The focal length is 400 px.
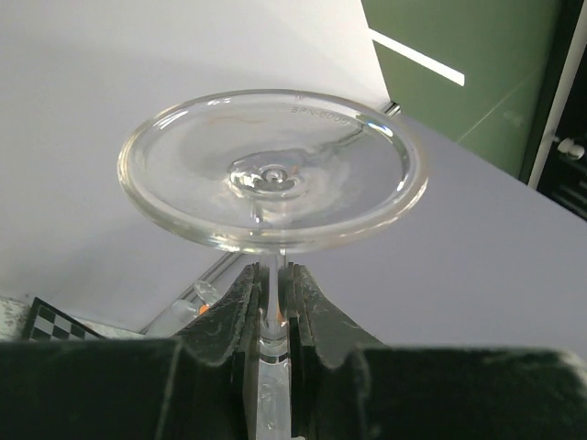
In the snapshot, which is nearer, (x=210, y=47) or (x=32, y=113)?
(x=32, y=113)

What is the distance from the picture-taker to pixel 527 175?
8.837 ft

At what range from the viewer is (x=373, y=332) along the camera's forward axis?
87.7cm

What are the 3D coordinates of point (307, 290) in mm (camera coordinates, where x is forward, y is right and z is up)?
(113, 4, -20)

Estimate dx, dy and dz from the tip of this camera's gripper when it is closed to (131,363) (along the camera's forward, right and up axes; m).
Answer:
(-0.117, -0.008, 0.008)

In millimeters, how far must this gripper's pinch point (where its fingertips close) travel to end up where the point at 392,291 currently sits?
795

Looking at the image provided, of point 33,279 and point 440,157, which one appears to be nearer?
point 33,279

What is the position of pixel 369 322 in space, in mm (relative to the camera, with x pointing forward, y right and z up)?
(889, 170, -230)

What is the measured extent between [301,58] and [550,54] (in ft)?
5.399

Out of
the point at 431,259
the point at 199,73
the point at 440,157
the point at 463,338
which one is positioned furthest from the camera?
the point at 440,157

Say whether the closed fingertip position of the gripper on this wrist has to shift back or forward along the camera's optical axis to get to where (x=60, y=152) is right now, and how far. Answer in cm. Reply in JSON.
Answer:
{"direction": "forward", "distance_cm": 49.3}

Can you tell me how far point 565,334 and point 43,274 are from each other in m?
1.013

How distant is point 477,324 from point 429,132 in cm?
49.2

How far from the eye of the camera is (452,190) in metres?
0.941

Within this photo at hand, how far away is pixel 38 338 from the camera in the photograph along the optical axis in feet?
2.230

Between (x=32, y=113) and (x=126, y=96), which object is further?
(x=126, y=96)

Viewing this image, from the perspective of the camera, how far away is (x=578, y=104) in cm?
210.4

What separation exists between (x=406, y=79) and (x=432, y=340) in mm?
918

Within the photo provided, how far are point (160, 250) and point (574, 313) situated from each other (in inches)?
34.23

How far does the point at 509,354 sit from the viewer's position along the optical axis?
0.033 metres

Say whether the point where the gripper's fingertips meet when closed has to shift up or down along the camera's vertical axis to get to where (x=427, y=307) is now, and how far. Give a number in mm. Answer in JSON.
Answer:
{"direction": "down", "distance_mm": 168}

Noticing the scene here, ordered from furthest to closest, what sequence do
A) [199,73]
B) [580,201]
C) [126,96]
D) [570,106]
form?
[580,201]
[570,106]
[199,73]
[126,96]

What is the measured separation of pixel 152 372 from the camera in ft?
0.115

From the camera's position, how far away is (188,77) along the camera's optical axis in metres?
0.702

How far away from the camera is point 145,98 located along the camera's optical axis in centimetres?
67.5

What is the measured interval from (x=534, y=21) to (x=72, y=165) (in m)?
1.807

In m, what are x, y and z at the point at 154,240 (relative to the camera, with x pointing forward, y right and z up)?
(0.890, -0.317, -0.047)
